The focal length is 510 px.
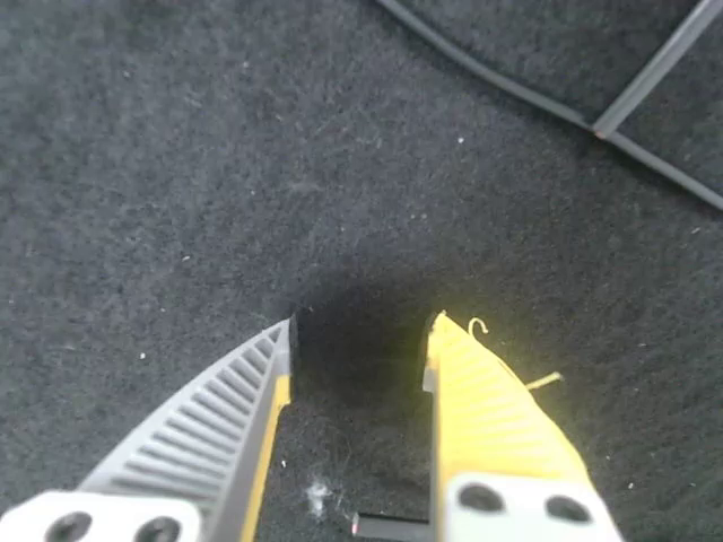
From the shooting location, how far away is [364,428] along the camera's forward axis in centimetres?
13.3

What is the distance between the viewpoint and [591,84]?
10.7cm

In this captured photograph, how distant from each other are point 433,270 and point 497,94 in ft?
0.13

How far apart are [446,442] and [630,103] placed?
8.0cm

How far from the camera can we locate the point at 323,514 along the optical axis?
14.2cm

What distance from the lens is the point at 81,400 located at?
125 millimetres

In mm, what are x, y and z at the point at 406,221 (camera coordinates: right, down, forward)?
(13, -9, 115)

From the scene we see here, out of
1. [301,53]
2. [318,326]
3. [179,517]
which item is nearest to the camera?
[179,517]

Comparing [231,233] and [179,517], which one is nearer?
[179,517]

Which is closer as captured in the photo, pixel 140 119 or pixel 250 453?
pixel 250 453

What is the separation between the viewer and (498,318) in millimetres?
124

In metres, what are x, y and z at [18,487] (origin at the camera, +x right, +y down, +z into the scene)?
(-0.086, 0.058, 0.133)

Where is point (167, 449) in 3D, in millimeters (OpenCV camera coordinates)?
(-28, 29, 80)

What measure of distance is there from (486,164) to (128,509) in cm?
9.0

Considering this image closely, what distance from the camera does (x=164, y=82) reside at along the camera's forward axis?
102 millimetres

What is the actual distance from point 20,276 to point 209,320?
4.2 cm

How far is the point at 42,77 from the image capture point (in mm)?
100

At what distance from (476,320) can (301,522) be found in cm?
7.5

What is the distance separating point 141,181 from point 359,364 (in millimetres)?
65

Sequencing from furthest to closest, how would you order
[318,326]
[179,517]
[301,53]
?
[318,326] → [301,53] → [179,517]

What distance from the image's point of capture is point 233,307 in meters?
0.12

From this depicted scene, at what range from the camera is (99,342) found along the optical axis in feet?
0.39

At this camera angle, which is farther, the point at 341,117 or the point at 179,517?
the point at 341,117
